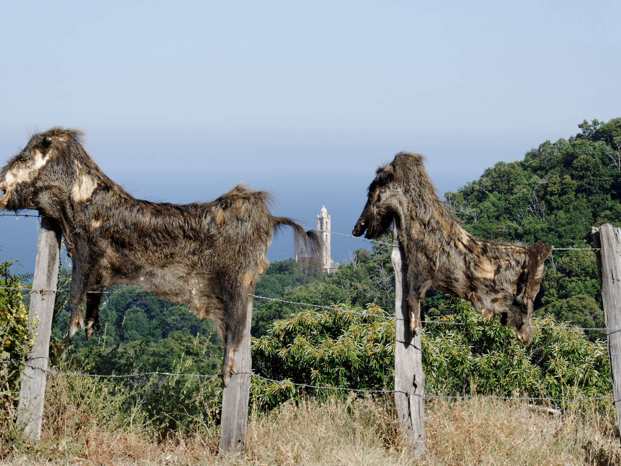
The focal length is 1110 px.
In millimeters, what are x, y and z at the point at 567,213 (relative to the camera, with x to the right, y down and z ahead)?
(15747, -1175, 68274)

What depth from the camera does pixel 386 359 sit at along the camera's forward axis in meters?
12.5

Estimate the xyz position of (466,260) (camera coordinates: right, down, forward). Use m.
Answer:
(1.03, 0.18, 7.37)

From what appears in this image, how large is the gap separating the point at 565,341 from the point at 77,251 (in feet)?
29.6

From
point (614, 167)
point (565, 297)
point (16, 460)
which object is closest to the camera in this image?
point (16, 460)

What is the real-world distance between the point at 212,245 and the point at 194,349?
627cm

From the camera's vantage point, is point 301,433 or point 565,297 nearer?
point 301,433

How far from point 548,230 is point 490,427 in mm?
59541

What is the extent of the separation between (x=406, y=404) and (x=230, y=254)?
4.93 feet

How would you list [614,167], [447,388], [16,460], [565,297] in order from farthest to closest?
[614,167] > [565,297] > [447,388] > [16,460]

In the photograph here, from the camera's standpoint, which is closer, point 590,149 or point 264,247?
point 264,247

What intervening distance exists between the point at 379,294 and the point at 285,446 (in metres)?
40.2

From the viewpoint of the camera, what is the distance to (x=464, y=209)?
2824 inches

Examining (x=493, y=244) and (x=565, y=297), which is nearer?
(x=493, y=244)

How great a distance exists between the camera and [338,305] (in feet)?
51.5

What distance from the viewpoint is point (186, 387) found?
9260 mm

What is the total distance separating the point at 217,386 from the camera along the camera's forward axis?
39.0 feet

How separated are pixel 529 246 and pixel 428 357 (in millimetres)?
4637

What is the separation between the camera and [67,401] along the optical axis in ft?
25.7

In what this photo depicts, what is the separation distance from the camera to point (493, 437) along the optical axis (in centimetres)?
732

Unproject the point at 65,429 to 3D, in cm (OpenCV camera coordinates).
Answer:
(-164, 132, 746)

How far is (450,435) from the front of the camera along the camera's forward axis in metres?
7.25

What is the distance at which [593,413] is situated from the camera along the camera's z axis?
879cm
